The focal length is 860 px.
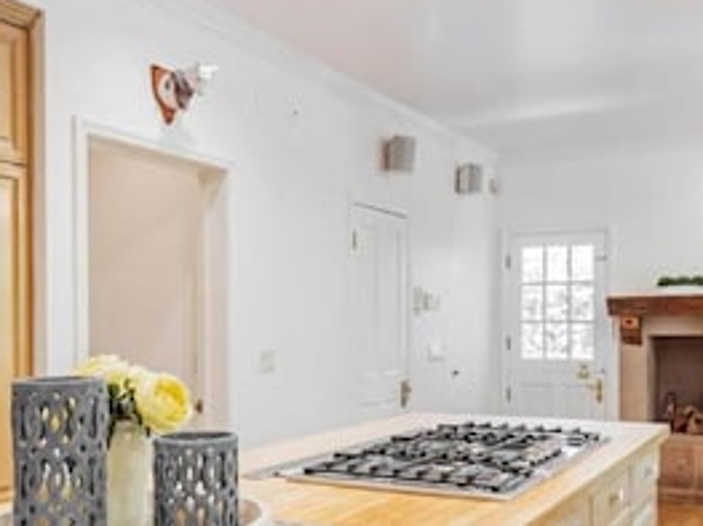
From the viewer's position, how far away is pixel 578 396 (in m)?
6.41

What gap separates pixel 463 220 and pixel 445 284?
2.08ft

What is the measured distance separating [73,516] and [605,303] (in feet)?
18.6

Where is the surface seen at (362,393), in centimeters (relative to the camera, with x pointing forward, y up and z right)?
(486, -76, 7)

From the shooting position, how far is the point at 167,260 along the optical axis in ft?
13.7

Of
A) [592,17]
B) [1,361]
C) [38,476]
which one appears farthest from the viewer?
[592,17]

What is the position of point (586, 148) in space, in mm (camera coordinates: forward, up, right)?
(6524, 853, 1792)

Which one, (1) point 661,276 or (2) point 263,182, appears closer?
(2) point 263,182

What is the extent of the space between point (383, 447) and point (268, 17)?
230 centimetres

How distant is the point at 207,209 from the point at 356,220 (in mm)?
1179

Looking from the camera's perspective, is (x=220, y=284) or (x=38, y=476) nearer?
(x=38, y=476)

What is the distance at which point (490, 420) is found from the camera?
2870mm

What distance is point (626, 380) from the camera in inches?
240

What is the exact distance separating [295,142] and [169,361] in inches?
49.7

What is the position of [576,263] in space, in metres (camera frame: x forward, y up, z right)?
(6.57, -0.01, 1.74)

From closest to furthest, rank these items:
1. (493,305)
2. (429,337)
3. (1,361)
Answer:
(1,361)
(429,337)
(493,305)

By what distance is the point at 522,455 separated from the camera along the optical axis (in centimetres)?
203

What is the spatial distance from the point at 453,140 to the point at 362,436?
12.7 ft

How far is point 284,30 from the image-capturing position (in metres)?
4.05

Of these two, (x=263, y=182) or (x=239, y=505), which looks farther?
(x=263, y=182)

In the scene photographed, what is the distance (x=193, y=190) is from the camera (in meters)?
4.06

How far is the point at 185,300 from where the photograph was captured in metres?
4.02

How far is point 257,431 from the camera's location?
13.1 feet
